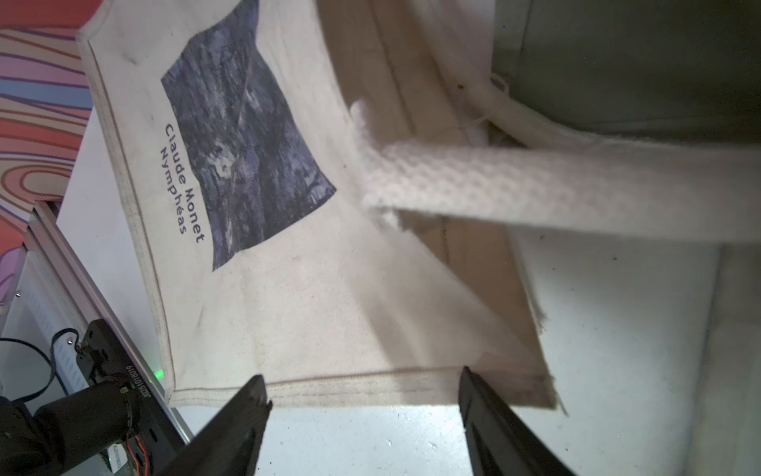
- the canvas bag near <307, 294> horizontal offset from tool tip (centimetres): 4 left
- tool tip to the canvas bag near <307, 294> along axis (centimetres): 8
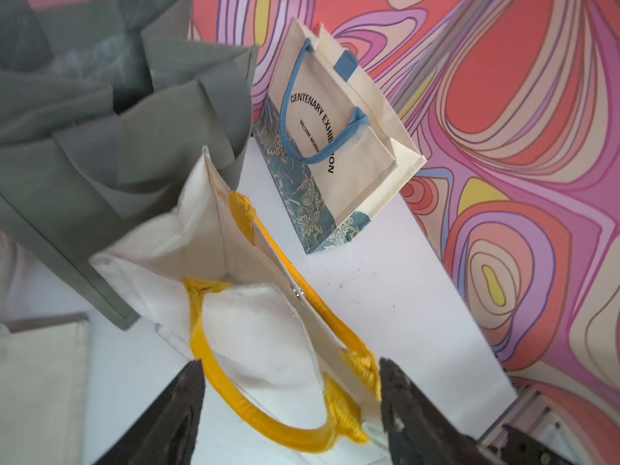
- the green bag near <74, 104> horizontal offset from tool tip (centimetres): 14 left
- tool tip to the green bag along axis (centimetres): 13
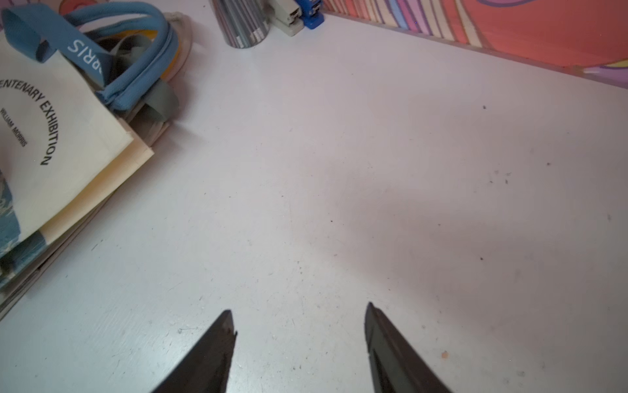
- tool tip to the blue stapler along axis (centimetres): 41
